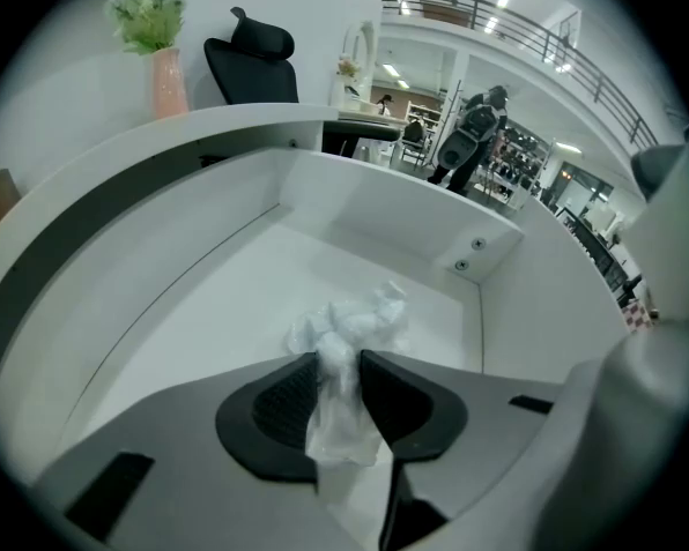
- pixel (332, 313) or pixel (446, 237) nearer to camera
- Pixel (332, 313).
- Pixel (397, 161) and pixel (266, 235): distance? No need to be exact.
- 140 in.
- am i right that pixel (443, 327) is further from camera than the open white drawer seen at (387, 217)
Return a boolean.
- False
